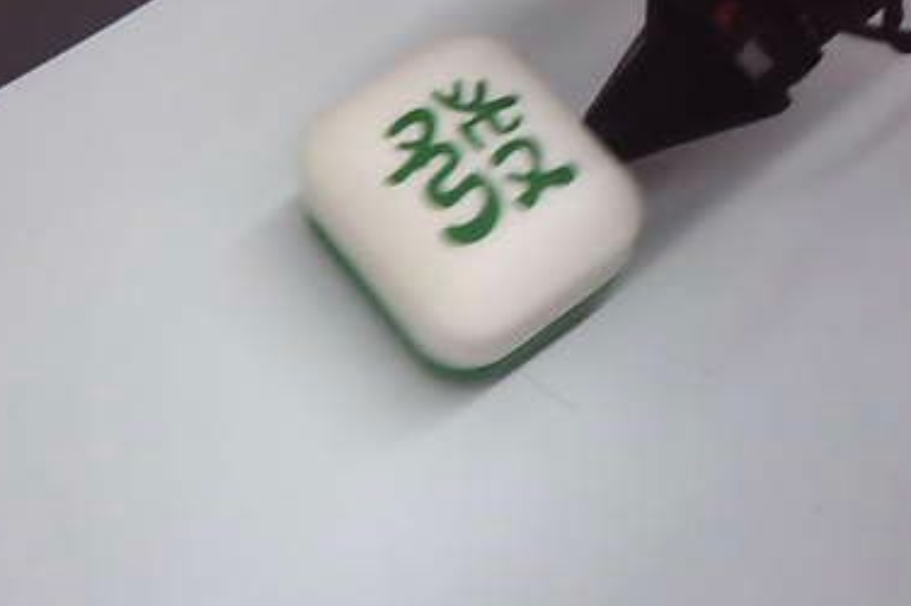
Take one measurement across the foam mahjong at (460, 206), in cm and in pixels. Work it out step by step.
True span ≈ 9.2 cm
Opposite edges: (360, 288), (575, 115)
Apparent span = √((575 - 360)² + (288 - 115)²) = 276 px
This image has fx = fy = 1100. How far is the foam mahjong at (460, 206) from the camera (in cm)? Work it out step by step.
Depth = focal length × true span / apparent span = 1100 × 9.2 / 276 = 36.7 cm
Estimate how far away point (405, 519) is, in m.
0.37
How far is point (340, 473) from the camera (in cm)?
37.2
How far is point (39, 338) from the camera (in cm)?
38.3
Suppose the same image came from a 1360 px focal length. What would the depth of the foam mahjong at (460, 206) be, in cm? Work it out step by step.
Depth = focal length × true span / apparent span = 1360 × 9.2 / 276 = 45.3 cm
